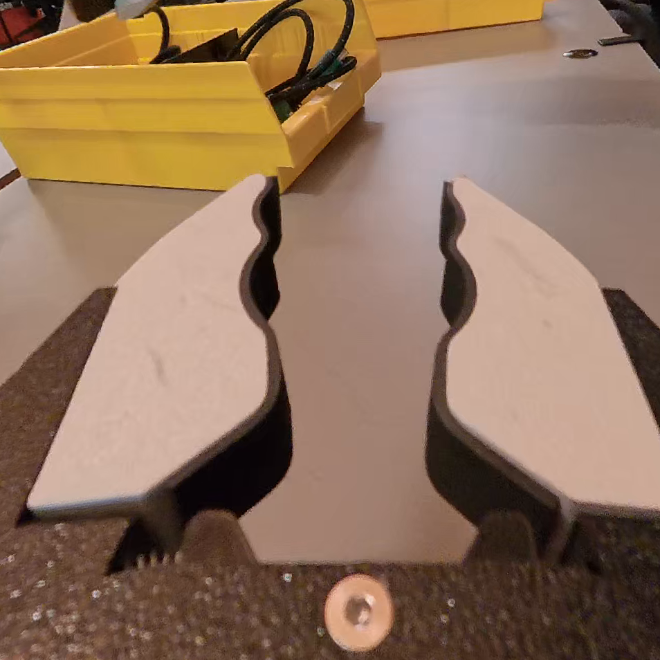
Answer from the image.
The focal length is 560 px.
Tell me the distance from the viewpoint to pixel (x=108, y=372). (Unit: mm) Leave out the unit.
81
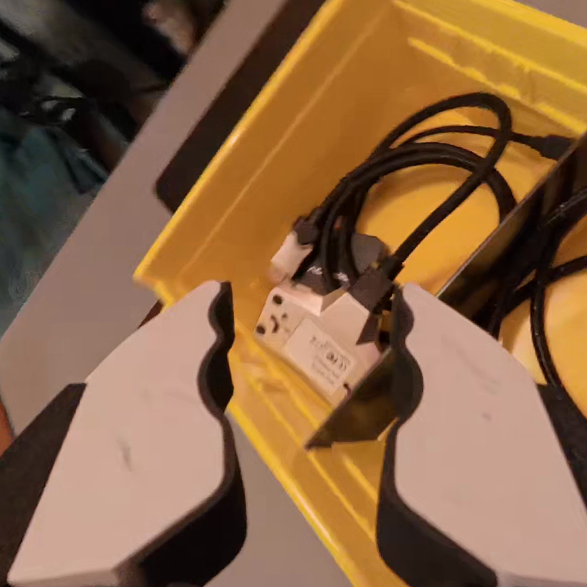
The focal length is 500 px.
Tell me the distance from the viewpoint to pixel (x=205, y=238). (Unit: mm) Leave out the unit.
310
